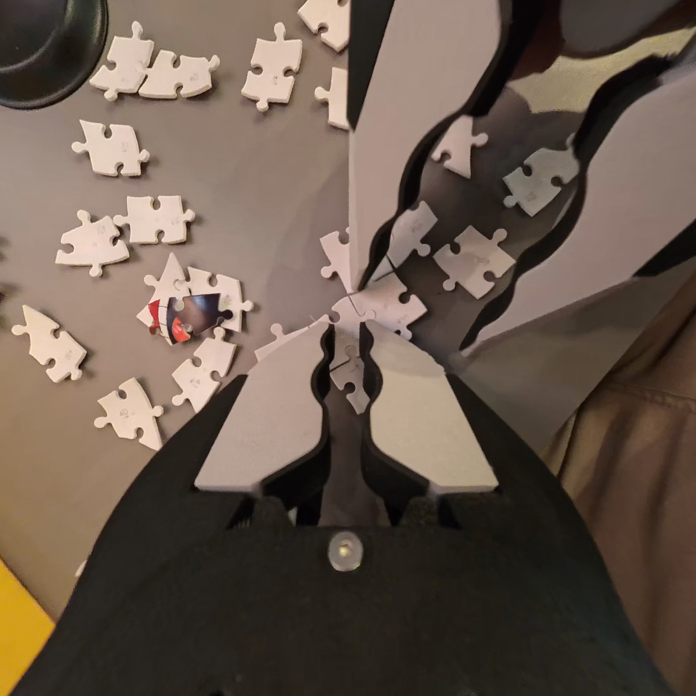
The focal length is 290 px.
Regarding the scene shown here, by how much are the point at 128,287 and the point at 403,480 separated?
170 mm

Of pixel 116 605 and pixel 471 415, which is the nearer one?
pixel 116 605

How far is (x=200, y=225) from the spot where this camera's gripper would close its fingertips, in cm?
9.5

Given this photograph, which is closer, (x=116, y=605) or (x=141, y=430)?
(x=116, y=605)

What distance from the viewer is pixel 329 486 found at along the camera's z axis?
0.148 meters

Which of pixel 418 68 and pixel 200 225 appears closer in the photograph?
pixel 418 68

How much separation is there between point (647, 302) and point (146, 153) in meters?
0.258

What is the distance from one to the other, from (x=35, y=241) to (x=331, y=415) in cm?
18.8

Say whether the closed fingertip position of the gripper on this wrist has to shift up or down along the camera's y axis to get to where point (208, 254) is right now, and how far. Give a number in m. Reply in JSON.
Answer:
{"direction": "up", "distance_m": 0.039}

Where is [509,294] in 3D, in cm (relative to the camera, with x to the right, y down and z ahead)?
(5.4, -1.8, 9.7)

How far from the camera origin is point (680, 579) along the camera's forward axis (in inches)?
5.31

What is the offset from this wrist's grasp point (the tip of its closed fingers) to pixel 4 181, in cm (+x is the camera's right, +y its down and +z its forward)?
(-19.0, -8.2, 1.8)

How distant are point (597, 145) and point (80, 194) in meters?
0.223

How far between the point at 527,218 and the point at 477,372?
0.078 m

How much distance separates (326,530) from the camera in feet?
0.169

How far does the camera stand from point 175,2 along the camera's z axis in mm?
154

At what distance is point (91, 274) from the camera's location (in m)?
0.154

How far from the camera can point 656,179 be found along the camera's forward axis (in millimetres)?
61

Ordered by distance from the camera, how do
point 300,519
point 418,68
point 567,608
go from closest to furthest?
point 567,608
point 418,68
point 300,519

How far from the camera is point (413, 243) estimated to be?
0.475ft

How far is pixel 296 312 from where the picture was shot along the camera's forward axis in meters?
0.150

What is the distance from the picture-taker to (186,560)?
0.048 m

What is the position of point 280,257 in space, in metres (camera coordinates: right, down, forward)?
(-0.035, -0.046, 0.150)

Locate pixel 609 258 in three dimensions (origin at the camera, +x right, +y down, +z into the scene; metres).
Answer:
(0.066, -0.023, 0.074)

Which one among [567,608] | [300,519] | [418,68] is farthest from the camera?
[300,519]

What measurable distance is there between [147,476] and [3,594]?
188 millimetres

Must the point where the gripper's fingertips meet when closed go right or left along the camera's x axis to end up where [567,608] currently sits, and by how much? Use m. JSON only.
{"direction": "right", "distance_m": 0.032}
